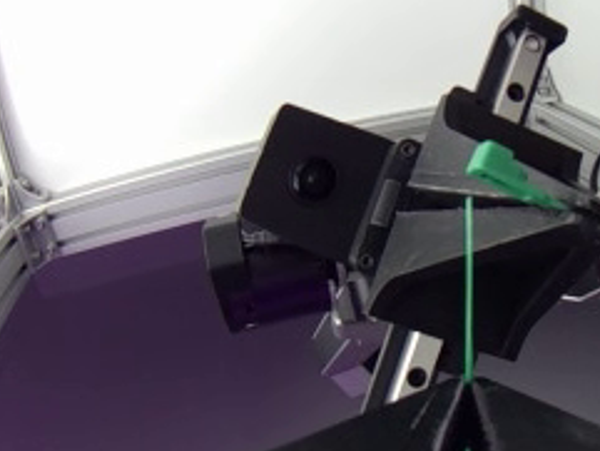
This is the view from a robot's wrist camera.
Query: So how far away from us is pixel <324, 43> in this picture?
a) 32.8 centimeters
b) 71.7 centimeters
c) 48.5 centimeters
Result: b
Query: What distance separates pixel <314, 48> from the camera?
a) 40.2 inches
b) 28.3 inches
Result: b
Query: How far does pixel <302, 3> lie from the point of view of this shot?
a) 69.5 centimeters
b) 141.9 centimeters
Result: a
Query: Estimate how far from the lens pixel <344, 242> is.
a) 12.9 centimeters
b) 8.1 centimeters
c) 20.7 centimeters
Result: c
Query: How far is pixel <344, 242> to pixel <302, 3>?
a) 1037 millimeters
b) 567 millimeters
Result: b
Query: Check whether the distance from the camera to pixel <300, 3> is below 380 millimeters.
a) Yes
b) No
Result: b
